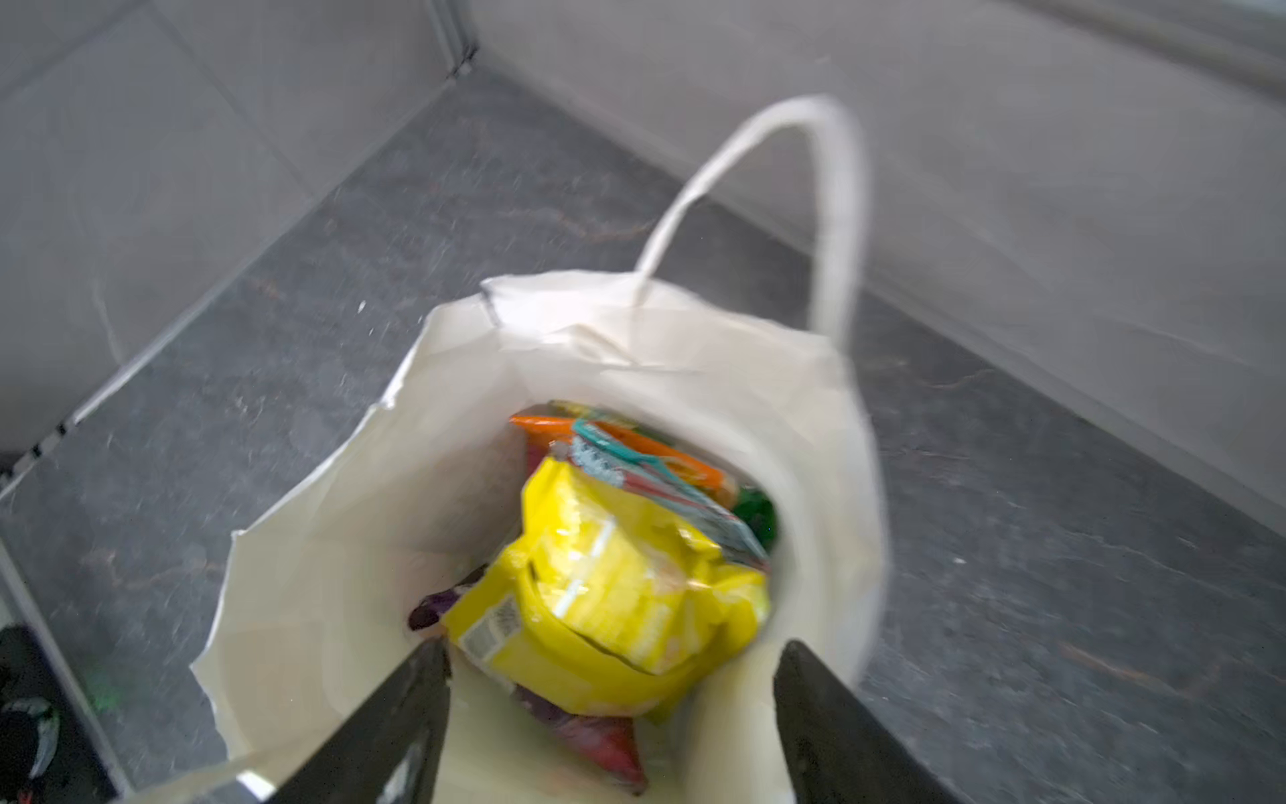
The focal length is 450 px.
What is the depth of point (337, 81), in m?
0.554
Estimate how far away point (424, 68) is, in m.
0.622
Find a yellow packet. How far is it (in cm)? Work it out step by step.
Pixel: (609, 607)
Edge pixels: (508, 546), (708, 671)
Size in the image = √((708 - 508)² + (671 - 546)²) = 236 px
True size ≈ 11.1 cm
Depth = focal length · true size / size in the image = 450 · 11.1 / 236 = 21.2 cm
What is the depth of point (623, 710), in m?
0.220
